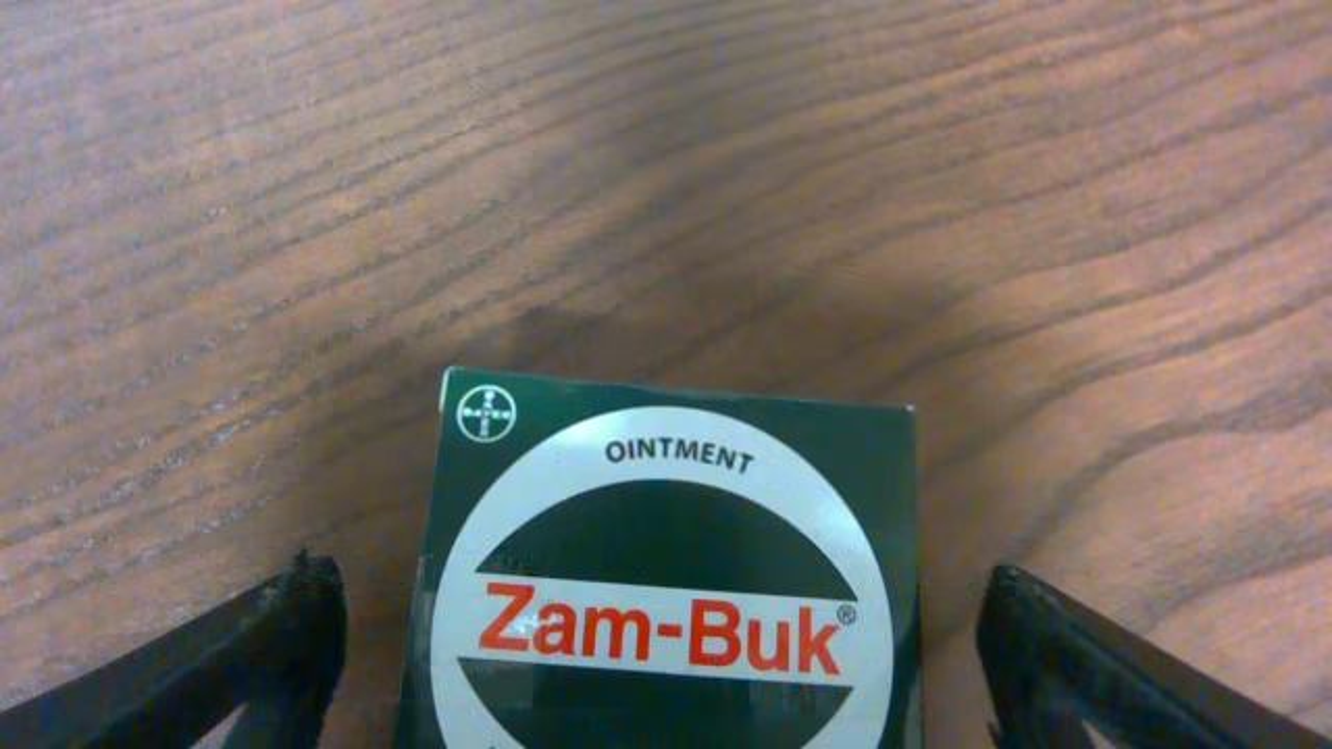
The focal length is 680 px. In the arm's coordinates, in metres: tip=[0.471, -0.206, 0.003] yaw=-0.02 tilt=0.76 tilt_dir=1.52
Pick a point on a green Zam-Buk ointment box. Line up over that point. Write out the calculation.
Green Zam-Buk ointment box: at (669, 600)
Spot straight below the gripper: (658, 619)
Offset right in the picture ≈ 0.000 m
Offset up in the picture ≈ 0.002 m
Picture right, in the arm's axes = (cos(yaw), sin(yaw)) = (cos(-0.02), sin(-0.02)) = (1.000, -0.020)
Picture up, in the arm's axes = (-sin(yaw), cos(yaw)) = (0.020, 1.000)
Move = offset right * picture right + offset up * picture up = 0.000 * (1.000, -0.020) + 0.002 * (0.020, 1.000) = (0.000, 0.002) m
Goal = tip + move = (0.471, -0.206) + (0.000, 0.002) = (0.471, -0.204) m
Length of the move = sqrt(0.000^2 + 0.002^2) = 0.002 m
Already lined up (within 0.02 m)? 0.002 < 0.02, so yes
